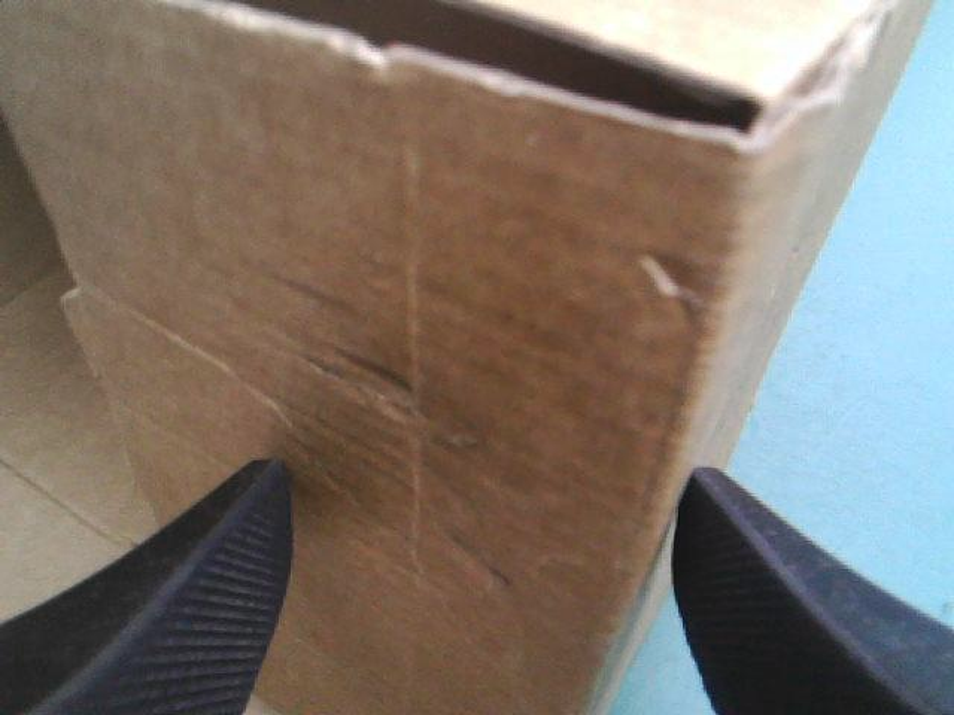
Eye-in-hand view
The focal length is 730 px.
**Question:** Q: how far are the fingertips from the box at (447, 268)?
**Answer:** I'd put it at 2.2 inches.

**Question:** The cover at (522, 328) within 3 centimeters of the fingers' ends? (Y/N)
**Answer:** N

